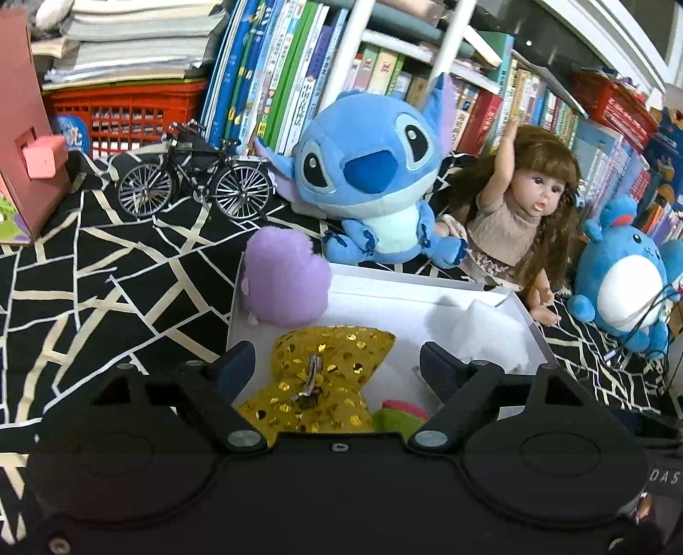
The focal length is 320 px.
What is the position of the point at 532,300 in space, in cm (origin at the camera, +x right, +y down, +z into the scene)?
(26.1, 4.2, 37.5)

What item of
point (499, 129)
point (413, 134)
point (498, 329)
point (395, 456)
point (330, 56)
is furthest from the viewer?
point (499, 129)

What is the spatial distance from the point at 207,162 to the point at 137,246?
117 mm

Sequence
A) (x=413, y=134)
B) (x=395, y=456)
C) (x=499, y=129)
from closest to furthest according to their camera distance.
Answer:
(x=395, y=456) < (x=413, y=134) < (x=499, y=129)

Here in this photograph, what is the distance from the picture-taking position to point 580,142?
42.9 cm

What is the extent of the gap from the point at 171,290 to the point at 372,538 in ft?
0.813

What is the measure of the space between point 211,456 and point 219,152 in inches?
12.50

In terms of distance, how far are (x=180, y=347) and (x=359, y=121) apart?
23.2 cm

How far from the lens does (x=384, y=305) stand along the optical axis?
0.949 feet

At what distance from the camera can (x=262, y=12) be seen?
0.243 m

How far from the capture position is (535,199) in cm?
31.5

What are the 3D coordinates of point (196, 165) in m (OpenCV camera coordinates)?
(-0.155, -0.111, 0.306)

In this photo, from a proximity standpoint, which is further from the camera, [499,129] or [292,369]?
[499,129]

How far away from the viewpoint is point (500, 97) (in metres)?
0.336

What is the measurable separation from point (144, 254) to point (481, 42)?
46.1cm

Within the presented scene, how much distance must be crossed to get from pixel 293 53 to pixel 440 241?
0.270 metres

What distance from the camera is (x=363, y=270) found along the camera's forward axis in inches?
10.96

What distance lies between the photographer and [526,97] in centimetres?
38.9

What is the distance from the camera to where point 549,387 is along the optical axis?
0.077 m

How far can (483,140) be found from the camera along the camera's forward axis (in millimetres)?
374

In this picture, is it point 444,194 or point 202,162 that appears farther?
point 444,194

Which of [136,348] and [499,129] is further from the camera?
[499,129]

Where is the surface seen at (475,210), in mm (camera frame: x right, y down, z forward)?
(178, -77, 387)
